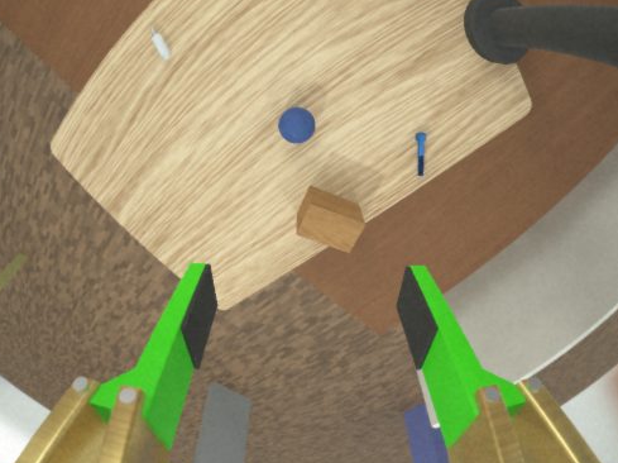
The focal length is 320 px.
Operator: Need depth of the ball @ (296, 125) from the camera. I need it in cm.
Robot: 30.4 centimeters.
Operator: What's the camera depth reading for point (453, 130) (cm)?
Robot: 34.4 centimeters.
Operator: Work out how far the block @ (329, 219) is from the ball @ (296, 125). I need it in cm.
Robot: 10.8 centimeters.
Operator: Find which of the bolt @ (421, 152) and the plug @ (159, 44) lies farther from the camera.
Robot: The bolt.
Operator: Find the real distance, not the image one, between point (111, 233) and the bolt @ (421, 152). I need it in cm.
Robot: 132.1 centimeters.
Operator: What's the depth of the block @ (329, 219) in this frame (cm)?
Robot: 34.8 centimeters.
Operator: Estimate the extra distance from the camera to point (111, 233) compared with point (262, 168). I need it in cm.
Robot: 83.5 centimeters.
